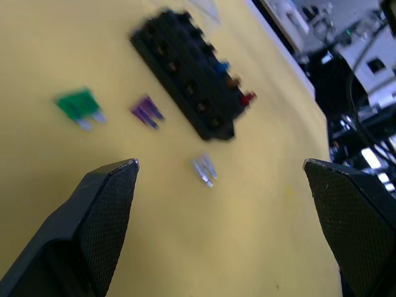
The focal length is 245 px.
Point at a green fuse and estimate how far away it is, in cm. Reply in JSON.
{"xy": [78, 106], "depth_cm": 11.7}
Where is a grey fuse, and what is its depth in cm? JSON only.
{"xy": [205, 169], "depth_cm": 16.3}
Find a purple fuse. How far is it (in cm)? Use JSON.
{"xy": [147, 110], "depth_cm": 15.2}
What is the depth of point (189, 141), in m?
0.170
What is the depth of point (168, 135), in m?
0.158
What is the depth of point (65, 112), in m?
0.113
